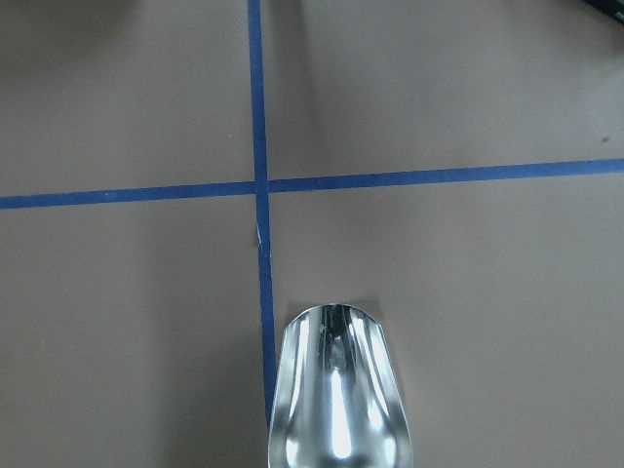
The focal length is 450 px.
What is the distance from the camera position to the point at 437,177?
1.121 ft

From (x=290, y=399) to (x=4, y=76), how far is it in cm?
34.2

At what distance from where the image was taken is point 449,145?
342mm

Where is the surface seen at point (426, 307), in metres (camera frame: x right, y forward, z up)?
(0.085, 0.340, -0.057)

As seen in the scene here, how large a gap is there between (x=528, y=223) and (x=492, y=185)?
1.53 inches

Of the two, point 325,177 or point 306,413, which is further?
point 325,177

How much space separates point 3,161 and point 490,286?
39.6 cm

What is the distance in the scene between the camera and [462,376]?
33.7cm

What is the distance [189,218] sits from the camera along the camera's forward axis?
1.155ft

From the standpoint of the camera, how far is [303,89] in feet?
1.146

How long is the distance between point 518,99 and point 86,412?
0.411m

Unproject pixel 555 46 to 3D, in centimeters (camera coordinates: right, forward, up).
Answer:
(18.2, 33.8, 14.0)

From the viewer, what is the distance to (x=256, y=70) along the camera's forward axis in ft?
1.154

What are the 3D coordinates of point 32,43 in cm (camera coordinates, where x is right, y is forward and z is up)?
(-22.7, 36.3, 15.3)

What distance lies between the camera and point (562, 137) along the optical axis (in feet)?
1.104

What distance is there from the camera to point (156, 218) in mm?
354

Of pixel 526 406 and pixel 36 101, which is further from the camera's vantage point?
pixel 36 101

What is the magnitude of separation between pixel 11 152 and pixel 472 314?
0.385 metres

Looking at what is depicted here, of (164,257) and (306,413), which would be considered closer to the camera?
(306,413)

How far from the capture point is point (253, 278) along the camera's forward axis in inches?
13.70

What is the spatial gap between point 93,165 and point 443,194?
0.275 m
